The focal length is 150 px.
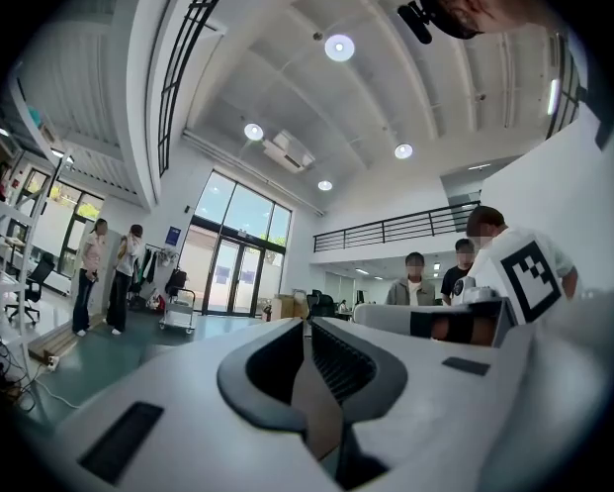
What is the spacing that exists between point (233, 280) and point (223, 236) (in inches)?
55.69

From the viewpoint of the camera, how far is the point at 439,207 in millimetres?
3492

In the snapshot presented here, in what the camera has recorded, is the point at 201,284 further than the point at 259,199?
No

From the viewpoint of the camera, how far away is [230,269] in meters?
4.303

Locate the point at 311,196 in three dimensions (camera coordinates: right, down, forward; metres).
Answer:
(0.228, -2.293, 6.684)

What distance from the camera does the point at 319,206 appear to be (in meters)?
6.943

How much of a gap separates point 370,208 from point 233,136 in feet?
17.777

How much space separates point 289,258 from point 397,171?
524.8 cm

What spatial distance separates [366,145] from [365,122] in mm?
887

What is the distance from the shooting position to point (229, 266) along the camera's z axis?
14.074ft

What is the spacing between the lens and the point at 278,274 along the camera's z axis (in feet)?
18.223

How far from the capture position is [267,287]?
201.93 inches

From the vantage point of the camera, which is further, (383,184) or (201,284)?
(383,184)

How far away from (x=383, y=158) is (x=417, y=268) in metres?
5.384

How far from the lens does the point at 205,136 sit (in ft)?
11.074

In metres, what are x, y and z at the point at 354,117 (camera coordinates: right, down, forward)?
(1.443, -3.913, 3.578)

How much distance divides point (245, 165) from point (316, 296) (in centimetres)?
446.9

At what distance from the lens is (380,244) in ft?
14.737

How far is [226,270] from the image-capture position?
4.204 meters

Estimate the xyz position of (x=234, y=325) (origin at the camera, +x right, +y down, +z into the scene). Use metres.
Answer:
(-1.842, 2.029, 3.337)
